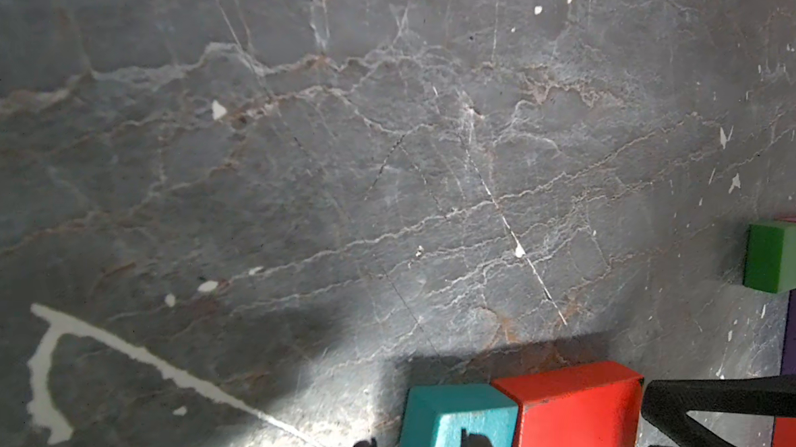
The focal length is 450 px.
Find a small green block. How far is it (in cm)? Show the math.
Position in the image: (778, 240)
Endpoints: (771, 292), (779, 220)
Size in the image = sqrt((779 - 771)^2 + (292 - 220)^2) = 72 px
True size: about 3.3 cm
Depth = focal length * true size / size in the image = 450 * 3.3 / 72 = 20.6 cm
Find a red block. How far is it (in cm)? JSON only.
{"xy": [580, 403], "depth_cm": 14.2}
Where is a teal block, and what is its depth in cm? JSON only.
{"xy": [445, 408], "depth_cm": 11.8}
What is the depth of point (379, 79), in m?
0.111
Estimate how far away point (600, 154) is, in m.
0.158
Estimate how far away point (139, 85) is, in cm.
8.5
